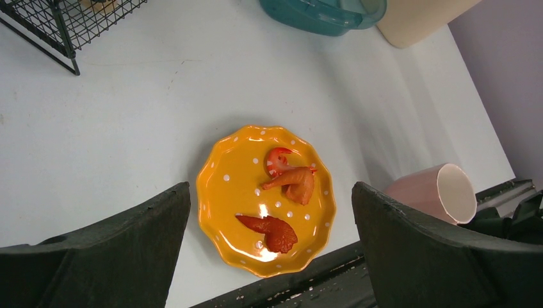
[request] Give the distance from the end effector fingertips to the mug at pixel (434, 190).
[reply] 31.1 centimetres.
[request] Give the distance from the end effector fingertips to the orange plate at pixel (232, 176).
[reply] 21.6 centimetres.
